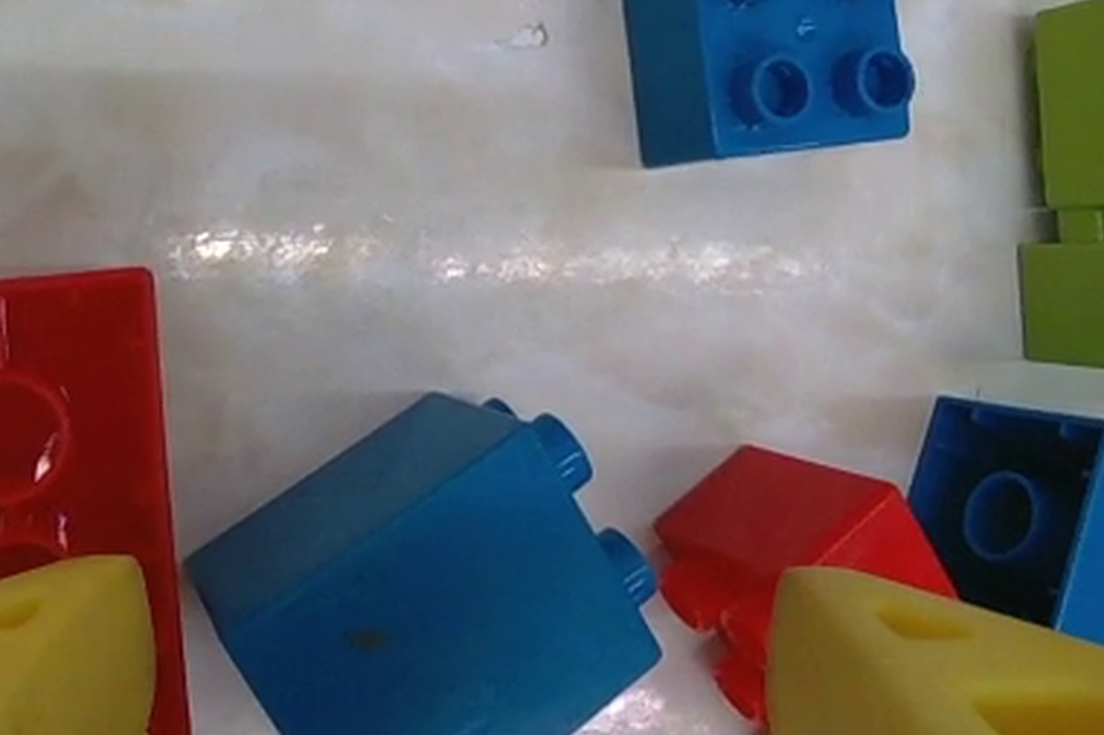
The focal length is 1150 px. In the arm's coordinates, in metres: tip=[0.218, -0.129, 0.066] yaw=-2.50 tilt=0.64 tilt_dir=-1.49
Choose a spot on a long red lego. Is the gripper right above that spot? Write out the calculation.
Long red lego: at (771, 512)
Going straight down, the gripper lands at: (374, 558)
Error right in the picture ≈ 0.057 m
Error up in the picture ≈ -0.001 m
Picture right, in the arm's axes = (cos(yaw), sin(yaw)) = (cos(-2.50), sin(-2.50)) = (-0.801, -0.598)
Picture up, in the arm's axes = (-sin(yaw), cos(yaw)) = (0.598, -0.801)
Move = error right × picture right + error up × picture up = 0.057 × (-0.801, -0.598) + (-0.001) × (0.598, -0.801) = (-0.046, -0.033) m
New position = tip + move = (0.218, -0.129) + (-0.046, -0.033) = (0.172, -0.162) m
Distance to move = √((-0.046)² + (-0.033)²) = 0.057 m
Lined up (within 0.02 m)? 0.057 ≥ 0.02, so no
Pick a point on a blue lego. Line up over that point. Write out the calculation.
Blue lego: at (428, 617)
Going straight down, the gripper lands at: (374, 558)
Error right in the picture ≈ 0.006 m
Error up in the picture ≈ -0.007 m
Picture right, in the arm's axes = (cos(yaw), sin(yaw)) = (cos(-2.50), sin(-2.50)) = (-0.801, -0.598)
Picture up, in the arm's axes = (-sin(yaw), cos(yaw)) = (0.598, -0.801)
Move = error right × picture right + error up × picture up = 0.006 × (-0.801, -0.598) + (-0.007) × (0.598, -0.801) = (-0.009, 0.002) m
New position = tip + move = (0.218, -0.129) + (-0.009, 0.002) = (0.209, -0.127) m
Distance to move = √((-0.009)² + 0.002²) = 0.009 m
Lined up before the move (within 0.02 m)? 0.009 < 0.02, so yes
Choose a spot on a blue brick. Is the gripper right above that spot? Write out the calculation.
Blue brick: at (1073, 527)
Going straight down, the gripper lands at: (374, 558)
Error right in the picture ≈ 0.099 m
Error up in the picture ≈ -0.004 m
Picture right, in the arm's axes = (cos(yaw), sin(yaw)) = (cos(-2.50), sin(-2.50)) = (-0.801, -0.598)
Picture up, in the arm's axes = (-sin(yaw), cos(yaw)) = (0.598, -0.801)
Move = error right × picture right + error up × picture up = 0.099 × (-0.801, -0.598) + (-0.004) × (0.598, -0.801) = (-0.082, -0.056) m
New position = tip + move = (0.218, -0.129) + (-0.082, -0.056) = (0.136, -0.185) m
Distance to move = √((-0.082)² + (-0.056)²) = 0.099 m
Lined up (within 0.02 m)? 0.099 ≥ 0.02, so no
